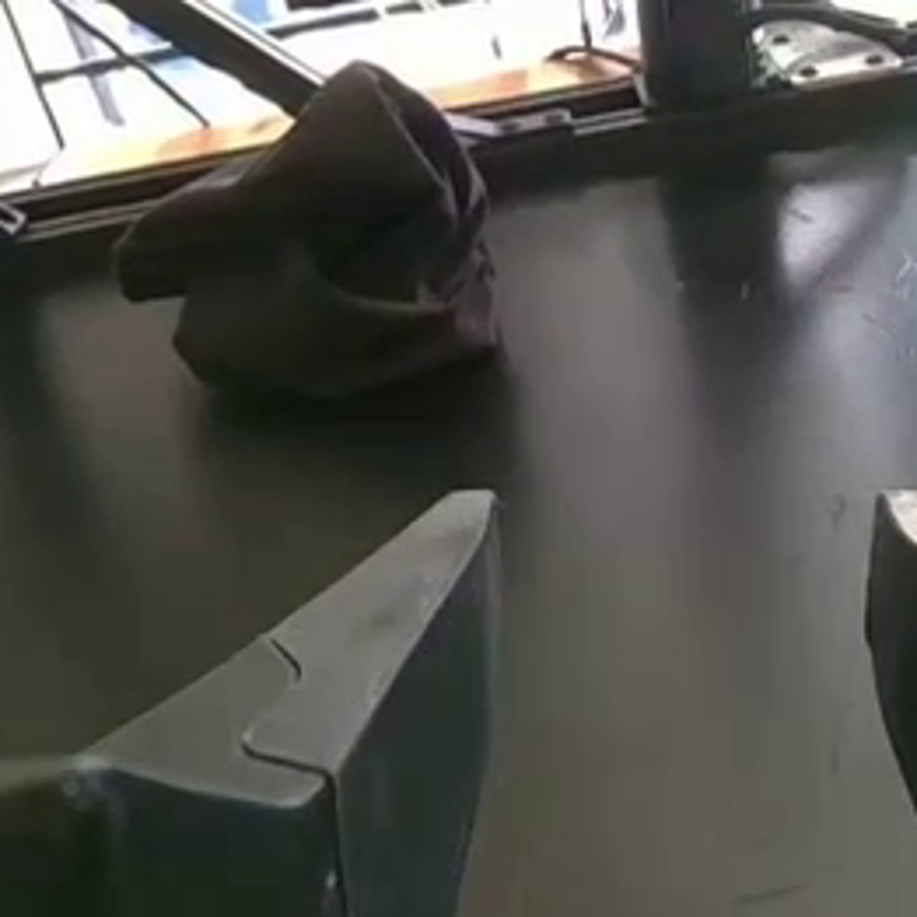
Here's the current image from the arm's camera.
Width of the black towel greater than 20 cm?
No
Estimate depth: the black towel. (Unit: cm) Use a full sentence.
The black towel has a depth from the camera of 35.7 cm.
